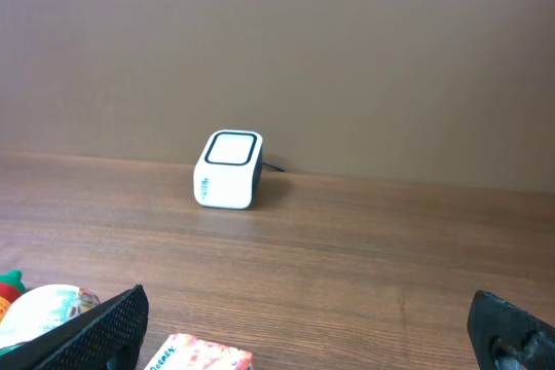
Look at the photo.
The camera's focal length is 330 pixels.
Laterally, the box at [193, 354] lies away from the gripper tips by 89 millimeters left.
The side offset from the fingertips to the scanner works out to 118 millimeters left.
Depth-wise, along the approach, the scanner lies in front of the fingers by 385 millimeters.
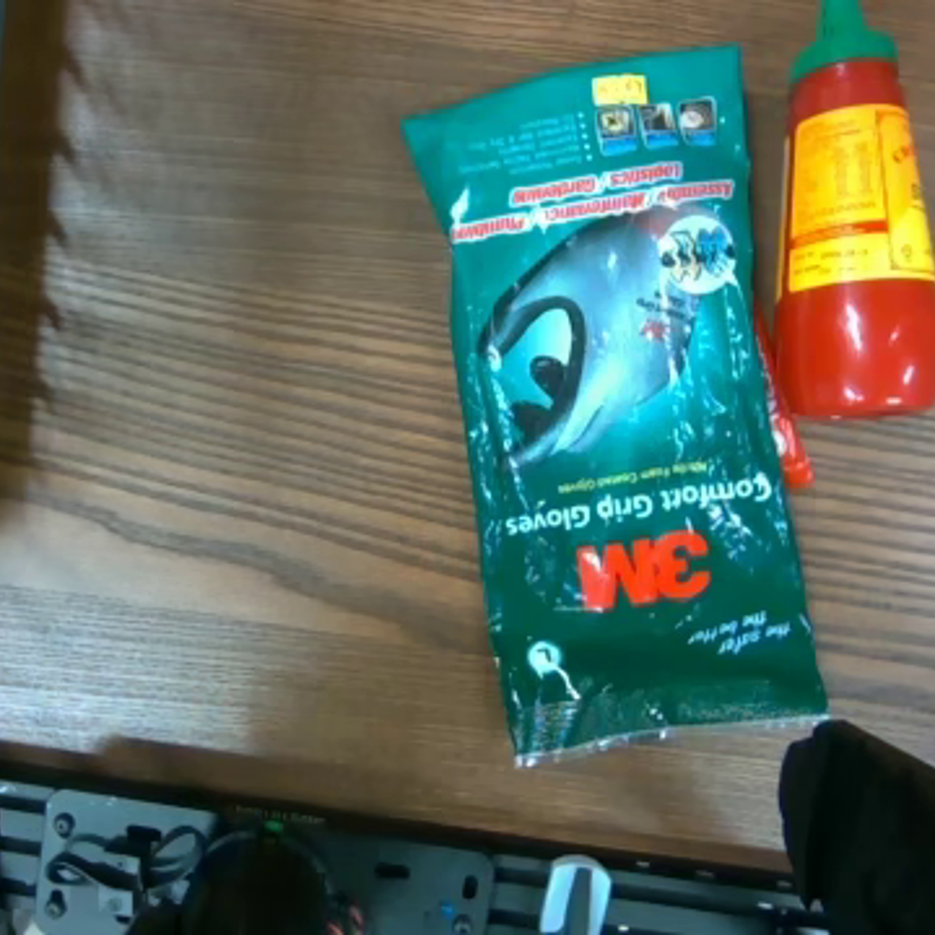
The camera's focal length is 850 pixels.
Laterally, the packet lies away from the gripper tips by 105 millimeters right.
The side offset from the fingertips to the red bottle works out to 174 millimeters right.
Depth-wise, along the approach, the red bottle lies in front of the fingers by 259 millimeters.
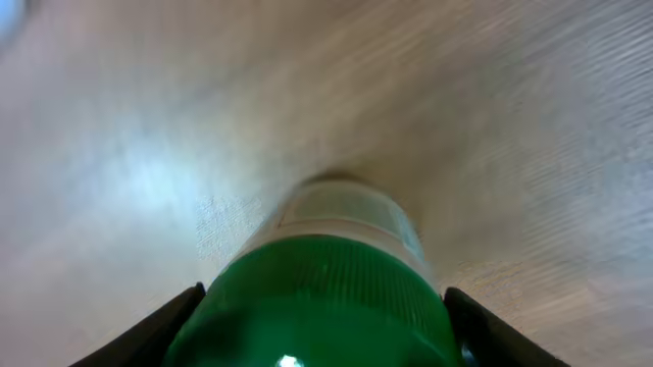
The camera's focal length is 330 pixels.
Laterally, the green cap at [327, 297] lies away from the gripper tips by 1 millimeter right.
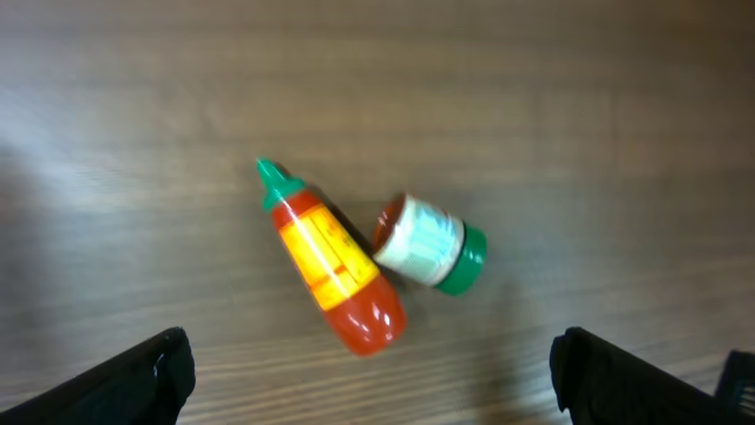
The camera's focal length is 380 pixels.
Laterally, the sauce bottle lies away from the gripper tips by 37 millimeters left.
